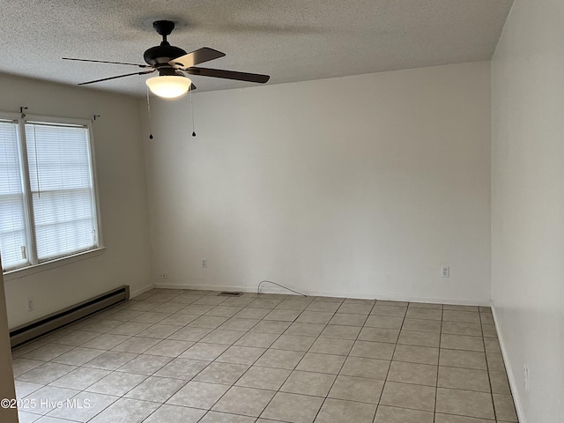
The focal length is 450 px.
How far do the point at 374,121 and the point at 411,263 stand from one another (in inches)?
62.1

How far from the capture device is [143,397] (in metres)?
3.09

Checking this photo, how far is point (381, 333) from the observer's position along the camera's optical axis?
4016 millimetres

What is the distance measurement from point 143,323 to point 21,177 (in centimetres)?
183

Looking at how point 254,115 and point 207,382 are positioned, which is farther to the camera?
point 254,115

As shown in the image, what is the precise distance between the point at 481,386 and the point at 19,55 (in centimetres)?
412

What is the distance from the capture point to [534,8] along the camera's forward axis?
81.4 inches

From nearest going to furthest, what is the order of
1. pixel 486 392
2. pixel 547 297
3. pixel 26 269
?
pixel 547 297 < pixel 486 392 < pixel 26 269

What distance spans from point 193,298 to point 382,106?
3109 millimetres

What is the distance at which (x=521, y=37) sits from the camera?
249 centimetres

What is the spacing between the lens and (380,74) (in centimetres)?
470

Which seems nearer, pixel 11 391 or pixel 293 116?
pixel 11 391

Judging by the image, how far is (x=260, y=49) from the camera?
3.57m

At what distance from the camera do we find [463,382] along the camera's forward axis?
3066mm

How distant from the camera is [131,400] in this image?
305 cm

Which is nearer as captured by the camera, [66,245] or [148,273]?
[66,245]

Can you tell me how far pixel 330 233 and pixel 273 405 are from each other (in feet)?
8.15

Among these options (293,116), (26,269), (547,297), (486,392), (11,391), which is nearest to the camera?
(11,391)

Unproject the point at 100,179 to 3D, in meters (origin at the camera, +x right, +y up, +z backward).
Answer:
(-2.07, 0.37, -5.10)

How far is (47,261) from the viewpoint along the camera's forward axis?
173 inches

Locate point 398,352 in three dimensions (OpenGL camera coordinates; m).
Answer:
(0.94, -1.13, -3.61)

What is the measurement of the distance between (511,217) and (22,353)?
4097 millimetres

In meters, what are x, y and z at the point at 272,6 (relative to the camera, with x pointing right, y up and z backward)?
(-0.05, 1.20, -2.62)
